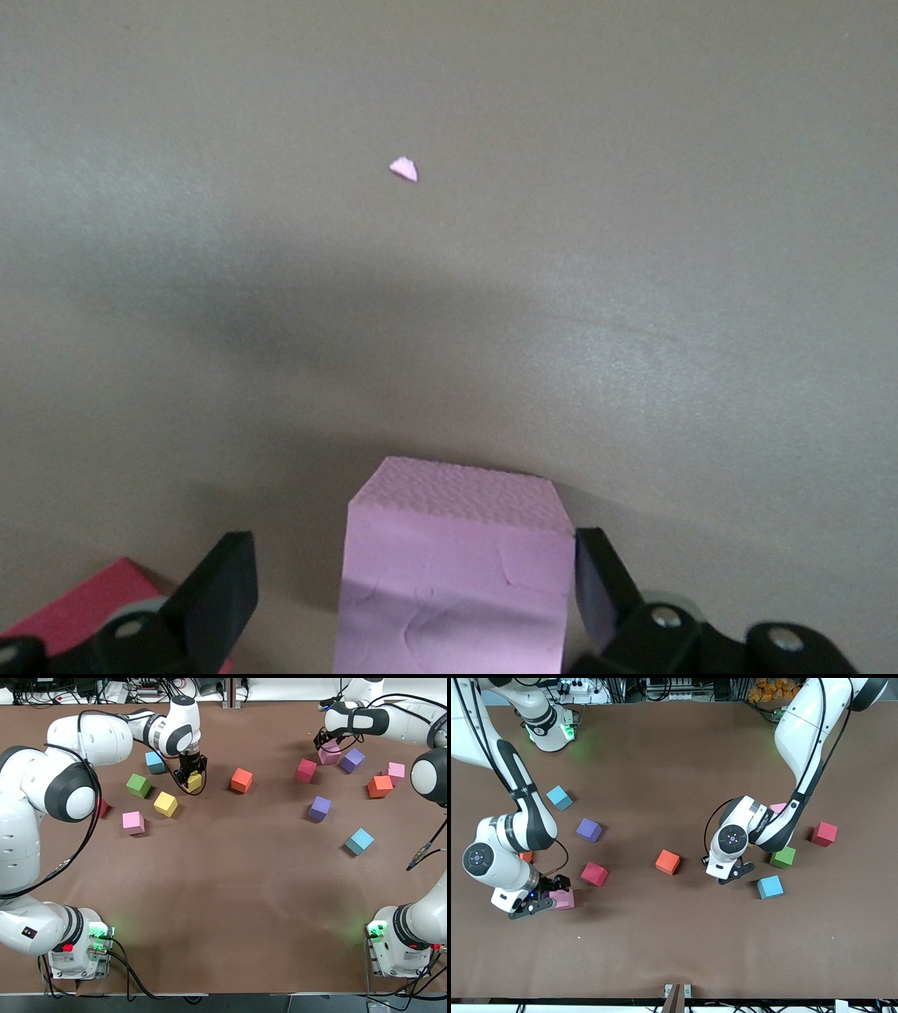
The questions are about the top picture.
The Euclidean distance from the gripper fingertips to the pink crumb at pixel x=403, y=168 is 5in.
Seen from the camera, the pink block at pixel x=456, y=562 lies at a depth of 5in.
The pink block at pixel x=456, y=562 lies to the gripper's right.
